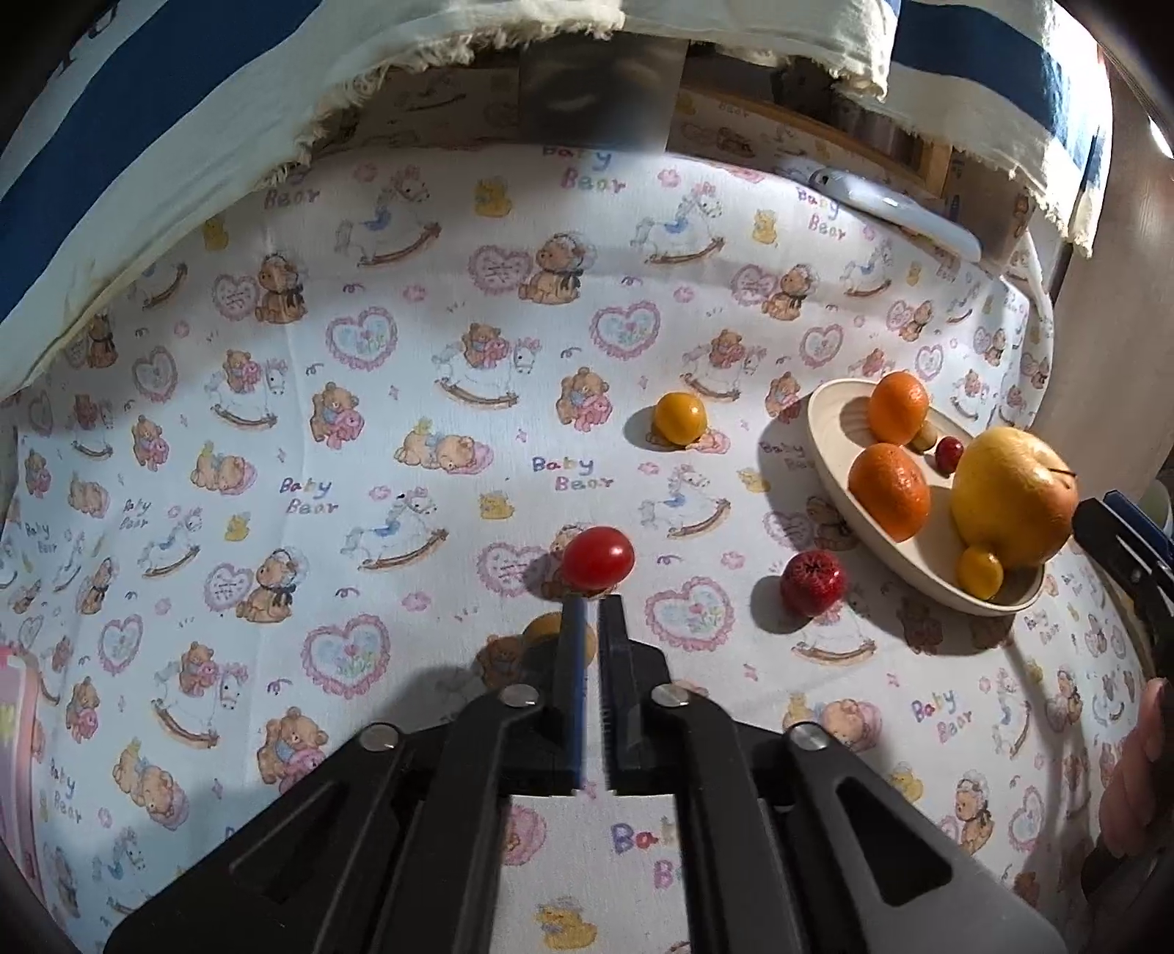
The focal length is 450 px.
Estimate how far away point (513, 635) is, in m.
0.154
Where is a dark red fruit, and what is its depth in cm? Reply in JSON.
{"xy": [813, 582], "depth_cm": 15.7}
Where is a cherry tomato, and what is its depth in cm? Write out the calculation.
Position in the image: (599, 558)
Opposite edges: (564, 586), (626, 536)
Apparent size = sqrt((626 - 564)^2 + (586 - 536)^2) = 80 px
Real size: about 3.0 cm
Depth = focal length * real size / apparent size = 450 * 3.0 / 80 = 16.9 cm
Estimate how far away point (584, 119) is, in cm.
15.1
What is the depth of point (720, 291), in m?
0.212
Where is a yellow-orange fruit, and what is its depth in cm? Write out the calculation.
Position in the image: (681, 417)
Opposite edges: (652, 418), (708, 422)
Apparent size = sqrt((708 - 652)^2 + (422 - 418)^2) = 56 px
Real size: about 3.0 cm
Depth = focal length * real size / apparent size = 450 * 3.0 / 56 = 24.1 cm
